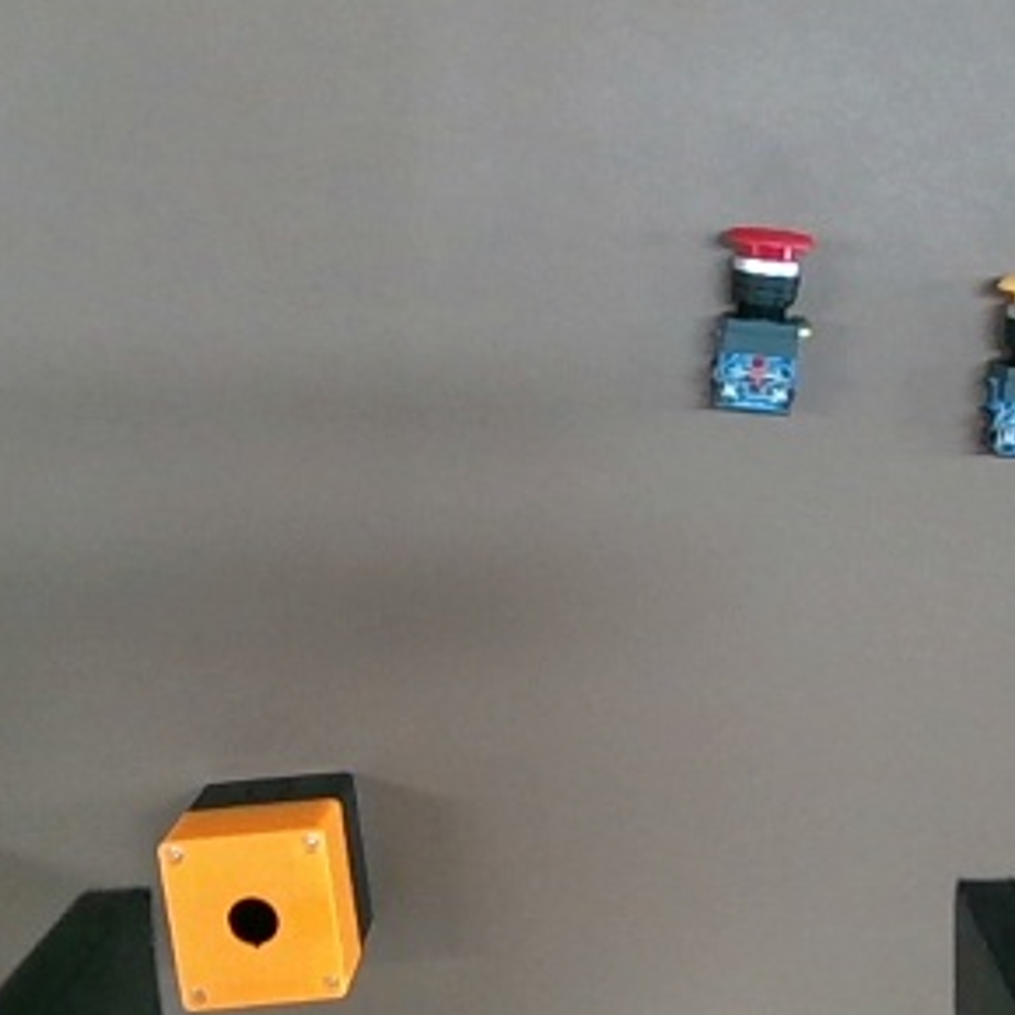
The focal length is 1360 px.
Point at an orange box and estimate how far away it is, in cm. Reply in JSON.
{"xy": [267, 897], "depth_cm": 57.1}
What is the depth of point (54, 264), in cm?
59.6
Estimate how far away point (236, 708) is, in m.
0.625
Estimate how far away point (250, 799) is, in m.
0.618
